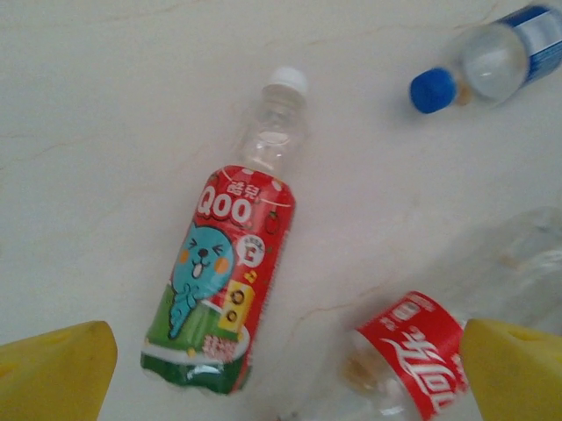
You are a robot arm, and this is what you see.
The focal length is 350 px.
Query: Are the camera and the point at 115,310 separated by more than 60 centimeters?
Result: No
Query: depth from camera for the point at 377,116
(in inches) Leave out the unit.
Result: 11.2
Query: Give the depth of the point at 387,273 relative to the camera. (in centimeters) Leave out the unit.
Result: 25.2
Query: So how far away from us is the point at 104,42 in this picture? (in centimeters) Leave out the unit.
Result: 28.1
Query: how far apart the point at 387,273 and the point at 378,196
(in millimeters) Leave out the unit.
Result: 59
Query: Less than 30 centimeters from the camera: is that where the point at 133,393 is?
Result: Yes
